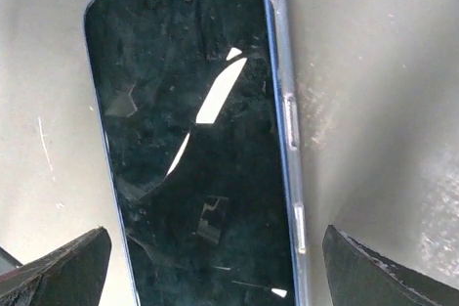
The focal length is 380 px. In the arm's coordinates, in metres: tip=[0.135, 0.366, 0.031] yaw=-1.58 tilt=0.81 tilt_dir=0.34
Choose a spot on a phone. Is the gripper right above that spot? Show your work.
Phone: at (190, 62)
Spot straight below the gripper: (218, 235)
Offset right in the picture ≈ -0.010 m
Offset up in the picture ≈ 0.066 m
Picture right, in the arm's axes = (cos(yaw), sin(yaw)) = (cos(-1.58), sin(-1.58)) = (-0.009, -1.000)
Picture up, in the arm's axes = (-sin(yaw), cos(yaw)) = (1.000, -0.009)
Move = offset right × picture right + offset up × picture up = -0.010 × (-0.009, -1.000) + 0.066 × (1.000, -0.009) = (0.066, 0.009) m
New position = tip + move = (0.135, 0.366) + (0.066, 0.009) = (0.201, 0.375) m
Distance to move = √(0.066² + 0.009²) = 0.067 m
Lined up (within 0.02 m)? 0.067 ≥ 0.02, so no
